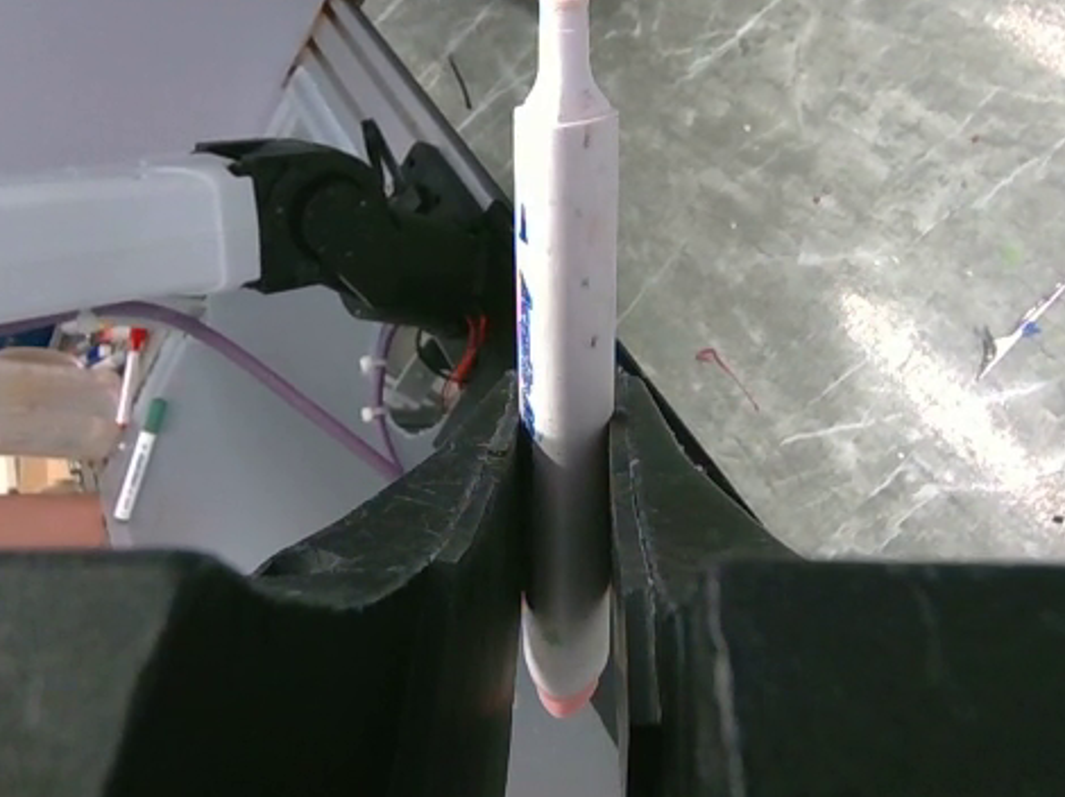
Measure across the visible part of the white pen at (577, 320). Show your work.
True size: about 1.2 cm
Edge pixels: (517, 320), (615, 320)
Apparent size = 615 - 517 = 98 px
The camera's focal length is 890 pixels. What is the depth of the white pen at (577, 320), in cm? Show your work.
Depth = focal length * true size / apparent size = 890 * 1.2 / 98 = 10.9 cm
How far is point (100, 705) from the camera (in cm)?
3.1
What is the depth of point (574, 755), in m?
0.411
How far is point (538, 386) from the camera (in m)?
0.113
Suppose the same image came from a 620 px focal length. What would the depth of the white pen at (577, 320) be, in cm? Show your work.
Depth = focal length * true size / apparent size = 620 * 1.2 / 98 = 7.6 cm
